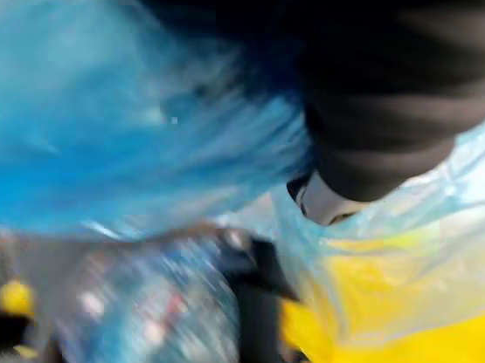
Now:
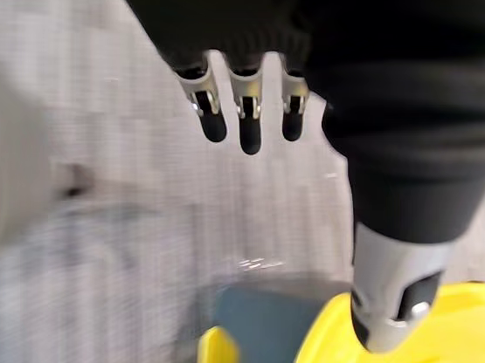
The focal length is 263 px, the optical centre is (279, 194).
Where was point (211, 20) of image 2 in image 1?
on the gripper
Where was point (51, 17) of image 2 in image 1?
out of view
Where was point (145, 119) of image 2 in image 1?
out of view
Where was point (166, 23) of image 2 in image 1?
on the gripper
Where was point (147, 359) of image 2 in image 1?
out of view
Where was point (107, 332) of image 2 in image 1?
out of view
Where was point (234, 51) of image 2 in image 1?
on the gripper
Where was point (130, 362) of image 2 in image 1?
out of view
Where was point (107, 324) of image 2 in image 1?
out of view
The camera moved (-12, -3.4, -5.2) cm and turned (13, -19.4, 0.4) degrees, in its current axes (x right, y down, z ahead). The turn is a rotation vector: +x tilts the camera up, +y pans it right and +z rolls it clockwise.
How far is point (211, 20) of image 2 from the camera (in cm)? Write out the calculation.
Same point in image 1: it moves with the camera, so can't triangulate
Depth ~ 6.7 cm
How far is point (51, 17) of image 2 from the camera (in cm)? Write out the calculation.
Same point in image 1: out of view, so can't triangulate
Depth ~ 48.7 cm
